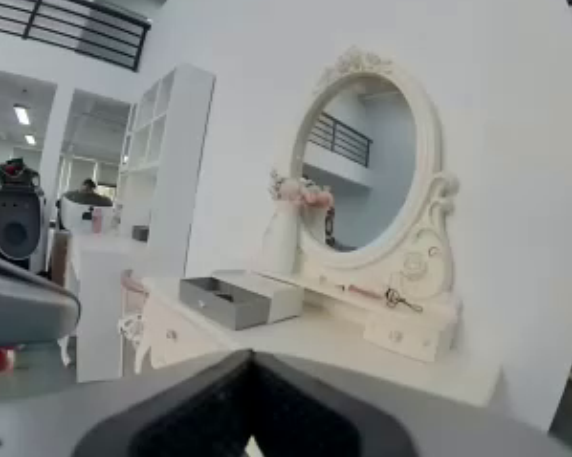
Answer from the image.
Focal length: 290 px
Q1. Estimate how far the spot at pixel (167,247) lies from the spot at pixel (184,52) in the physical scene. Report lengths in meters. Number only.
A1. 1.6

Q2. What is the range offset of the spot at pixel (75,62) behind the spot at pixel (184,52) (meters)? Number only.
A2. 0.5

Q3. Pick the nearer of the spot at pixel (167,247) and the spot at pixel (446,331).
A3. spot at pixel (446,331)

Q4. Is the spot at pixel (291,282) located more distant from the camera compared to the spot at pixel (66,173)? (yes/no)
A4. No

Q5. Length of the straight line joining the spot at pixel (75,62) and the spot at pixel (446,331) (meters)? Number only.
A5. 4.0

Q6. How far is the spot at pixel (31,98) from where the picture was taken (meters)? Number only.
A6. 2.7

